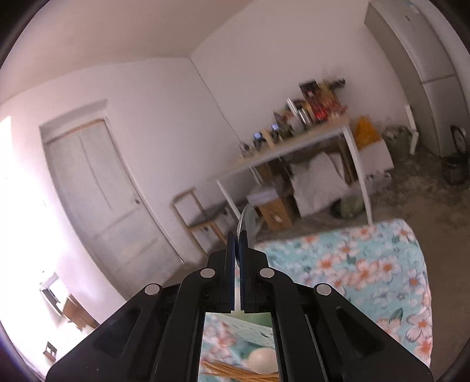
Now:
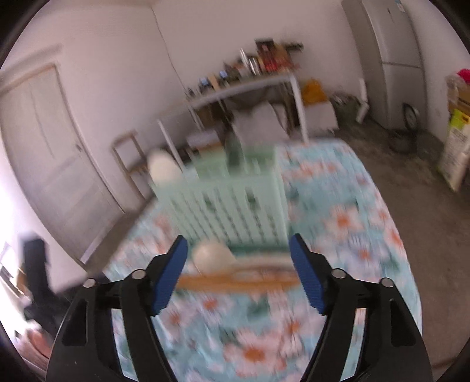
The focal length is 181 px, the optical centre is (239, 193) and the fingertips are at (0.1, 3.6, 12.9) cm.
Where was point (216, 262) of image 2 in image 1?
[268, 364]
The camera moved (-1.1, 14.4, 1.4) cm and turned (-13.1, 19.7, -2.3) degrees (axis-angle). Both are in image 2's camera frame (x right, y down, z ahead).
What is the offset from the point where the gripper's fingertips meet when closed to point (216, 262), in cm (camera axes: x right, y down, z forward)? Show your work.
In image 1: (268, 364)
Lens distortion: too large to triangulate
Depth ≈ 25.4 cm
Right of the camera ≈ -3.5 cm
Down from the camera ≈ 10.3 cm
From the fingertips = (right, down, depth) - fingertips = (-3.5, 10.3, 25.4) - (0.1, 3.6, 12.9) = (-3.6, 6.7, 12.5) cm
Is that point where the fingertips would close? no
